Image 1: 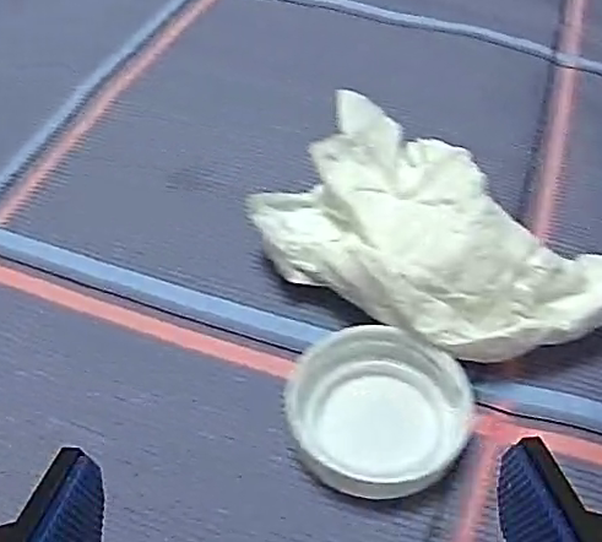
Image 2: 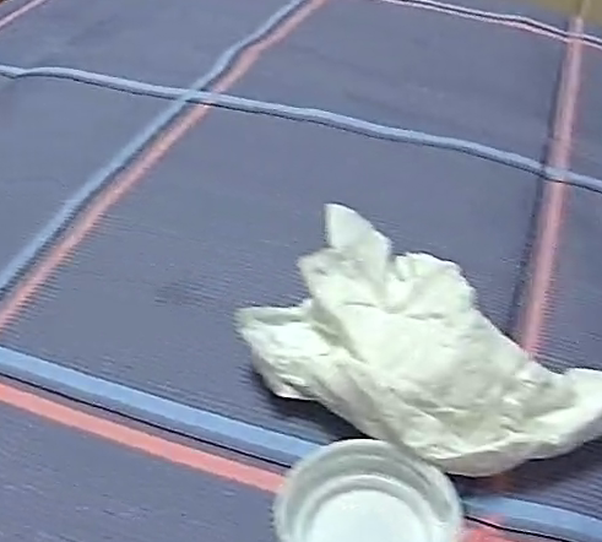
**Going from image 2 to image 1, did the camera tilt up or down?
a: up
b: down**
b

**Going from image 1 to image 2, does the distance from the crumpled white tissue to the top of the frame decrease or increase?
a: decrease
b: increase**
b

